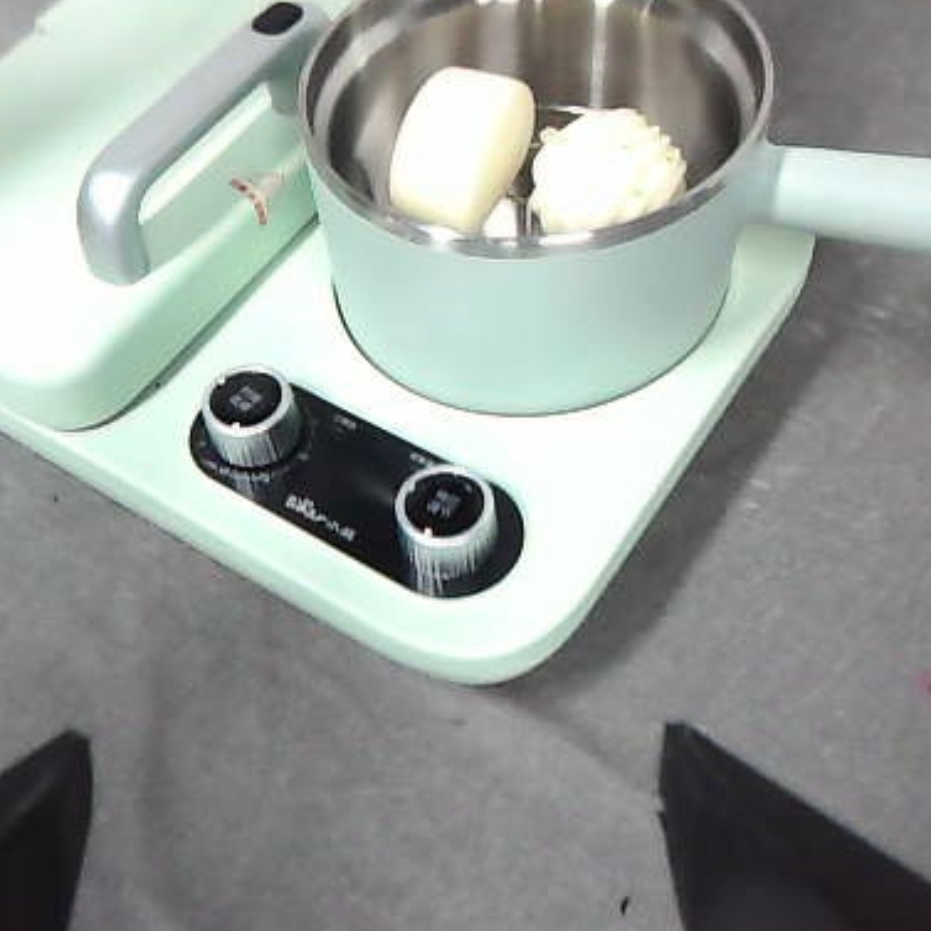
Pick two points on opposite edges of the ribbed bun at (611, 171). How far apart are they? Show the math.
Physical size ≈ 5.1 cm
Edge pixels: (532, 171), (685, 171)
Size in the image = 685 - 532 = 153 px
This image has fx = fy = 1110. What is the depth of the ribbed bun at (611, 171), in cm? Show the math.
Distance = focal length · physical size / size in the image = 1110 · 5.1 / 153 = 37.0 cm
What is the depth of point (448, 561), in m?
0.359
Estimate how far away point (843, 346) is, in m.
0.471
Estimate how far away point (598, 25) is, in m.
0.404
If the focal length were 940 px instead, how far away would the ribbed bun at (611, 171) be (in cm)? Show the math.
Distance = focal length · physical size / size in the image = 940 · 5.1 / 153 = 31.3 cm
